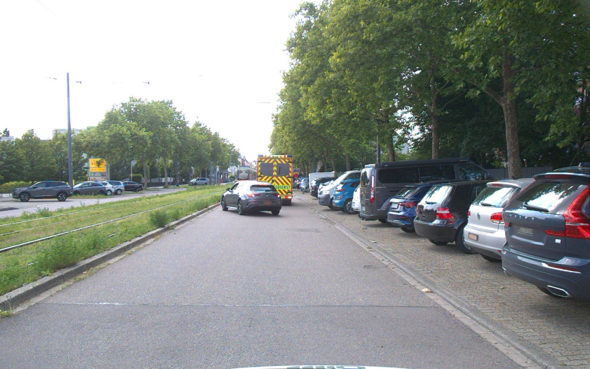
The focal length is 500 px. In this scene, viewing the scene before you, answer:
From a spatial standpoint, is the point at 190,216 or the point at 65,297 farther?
the point at 190,216

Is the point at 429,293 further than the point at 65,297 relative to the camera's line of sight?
Yes

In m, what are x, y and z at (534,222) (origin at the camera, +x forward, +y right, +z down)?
(5.51, 2.61, 0.43)

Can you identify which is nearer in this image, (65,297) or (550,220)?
(550,220)

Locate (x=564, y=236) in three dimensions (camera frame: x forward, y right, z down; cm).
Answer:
(514, 275, 54)

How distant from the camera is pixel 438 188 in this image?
452 inches

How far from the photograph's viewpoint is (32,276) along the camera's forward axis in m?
7.09

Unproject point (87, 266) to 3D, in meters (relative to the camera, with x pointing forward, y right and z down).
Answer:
(8.24, -3.53, 1.35)

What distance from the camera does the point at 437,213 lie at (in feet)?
34.4

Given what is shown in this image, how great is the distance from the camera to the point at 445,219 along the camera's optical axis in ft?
33.5

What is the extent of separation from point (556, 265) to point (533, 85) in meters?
12.4

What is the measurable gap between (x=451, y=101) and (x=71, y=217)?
68.6 ft

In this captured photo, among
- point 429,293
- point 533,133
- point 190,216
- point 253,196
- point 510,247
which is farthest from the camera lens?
point 533,133

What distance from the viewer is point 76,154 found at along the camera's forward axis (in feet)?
181

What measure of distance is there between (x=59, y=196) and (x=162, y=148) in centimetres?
3598

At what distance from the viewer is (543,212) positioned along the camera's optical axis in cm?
541

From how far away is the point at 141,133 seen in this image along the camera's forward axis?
6002cm

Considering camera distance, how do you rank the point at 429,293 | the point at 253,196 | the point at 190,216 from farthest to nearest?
the point at 253,196 → the point at 190,216 → the point at 429,293

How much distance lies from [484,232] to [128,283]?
566cm

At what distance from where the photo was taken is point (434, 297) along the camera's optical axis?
674 centimetres

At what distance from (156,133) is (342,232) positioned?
63570 millimetres

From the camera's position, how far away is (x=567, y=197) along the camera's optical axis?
501cm

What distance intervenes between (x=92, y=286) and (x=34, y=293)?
0.82 m
